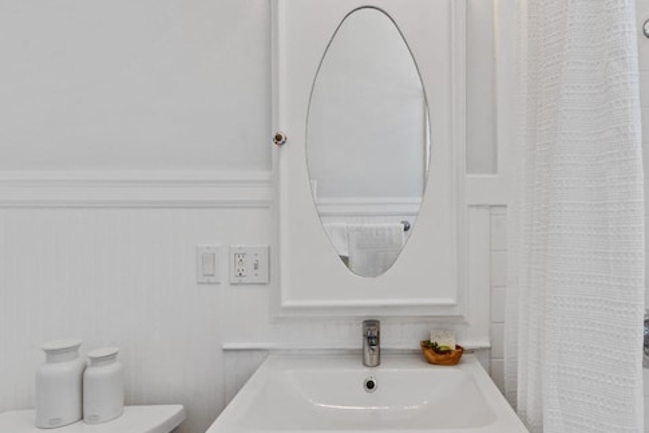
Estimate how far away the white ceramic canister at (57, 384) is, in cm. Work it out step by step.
Endpoints: (60, 340), (59, 427)
True size ~ 21.5 cm
Size in the image = sqrt((60 - 59)**2 + (427 - 340)**2) = 87 px
Focal length ~ 500 px
Depth = focal length * true size / size in the image = 500 * 21.5 / 87 = 123.6 cm
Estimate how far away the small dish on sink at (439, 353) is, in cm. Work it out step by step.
Endpoints: (420, 349), (462, 356)
True size ~ 11.8 cm
Size in the image = sqrt((462 - 420)**2 + (356 - 349)**2) = 43 px
Depth = focal length * true size / size in the image = 500 * 11.8 / 43 = 137.2 cm
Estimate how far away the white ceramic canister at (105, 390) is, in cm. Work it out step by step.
Endpoints: (103, 347), (103, 423)
True size ~ 19.1 cm
Size in the image = 423 - 347 = 76 px
Depth = focal length * true size / size in the image = 500 * 19.1 / 76 = 125.7 cm
